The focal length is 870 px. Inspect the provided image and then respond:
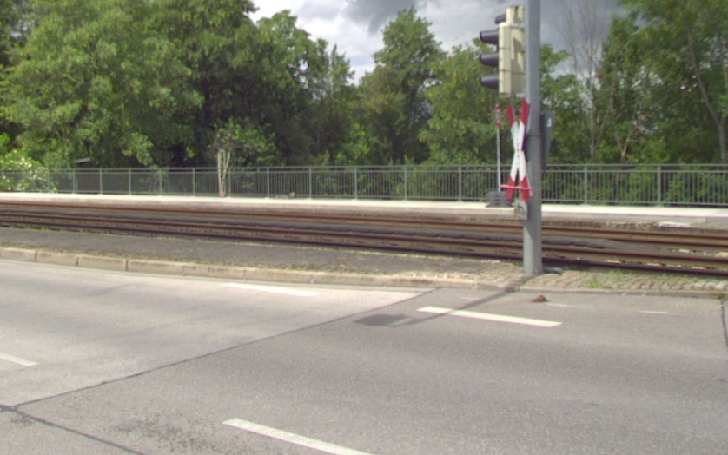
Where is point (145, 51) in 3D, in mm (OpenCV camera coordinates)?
(-12146, -9467, 46637)

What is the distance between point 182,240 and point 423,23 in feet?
204

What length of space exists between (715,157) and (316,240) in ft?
51.9

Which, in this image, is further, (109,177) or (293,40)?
(293,40)

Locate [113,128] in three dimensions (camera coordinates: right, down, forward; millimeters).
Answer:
(-13740, -5172, 46025)

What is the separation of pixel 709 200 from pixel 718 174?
1522 millimetres

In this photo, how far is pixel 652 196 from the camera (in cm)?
2912

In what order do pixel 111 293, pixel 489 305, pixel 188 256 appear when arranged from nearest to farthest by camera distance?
pixel 489 305 → pixel 111 293 → pixel 188 256

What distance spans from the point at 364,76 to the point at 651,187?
4905 cm

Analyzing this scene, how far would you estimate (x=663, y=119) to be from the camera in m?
28.6

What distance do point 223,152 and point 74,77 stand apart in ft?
28.5

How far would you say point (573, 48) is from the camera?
30.8 meters

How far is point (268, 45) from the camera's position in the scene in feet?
176

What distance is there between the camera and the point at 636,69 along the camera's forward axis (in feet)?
102

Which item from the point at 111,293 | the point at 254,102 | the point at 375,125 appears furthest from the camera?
the point at 375,125

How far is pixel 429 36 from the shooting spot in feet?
242

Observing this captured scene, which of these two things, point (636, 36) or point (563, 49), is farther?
point (563, 49)

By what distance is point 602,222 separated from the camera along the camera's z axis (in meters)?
18.2

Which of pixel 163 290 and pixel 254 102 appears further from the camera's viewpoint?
pixel 254 102

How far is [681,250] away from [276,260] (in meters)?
6.44

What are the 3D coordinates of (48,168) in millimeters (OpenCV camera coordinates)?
(-16794, -3034, 44565)

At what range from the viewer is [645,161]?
28658 mm

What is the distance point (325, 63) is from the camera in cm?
6712
